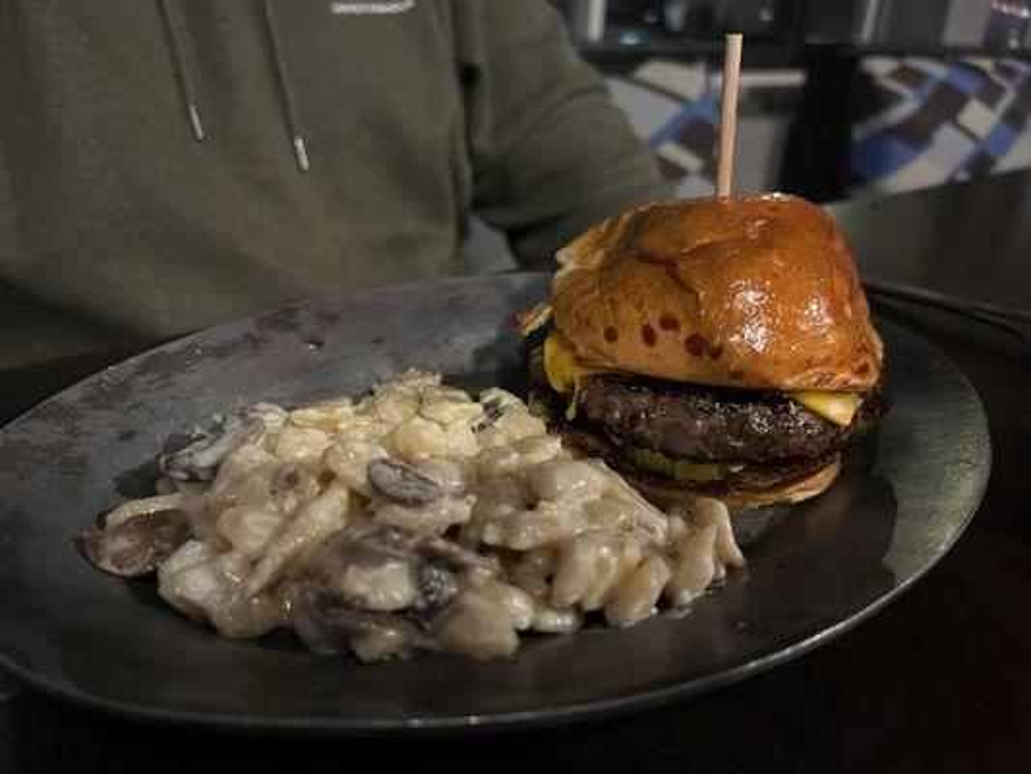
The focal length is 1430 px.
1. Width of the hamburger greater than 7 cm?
Yes.
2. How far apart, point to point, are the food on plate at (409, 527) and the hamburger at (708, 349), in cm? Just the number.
11
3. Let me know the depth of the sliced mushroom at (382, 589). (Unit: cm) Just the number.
35
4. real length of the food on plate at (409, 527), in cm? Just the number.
17
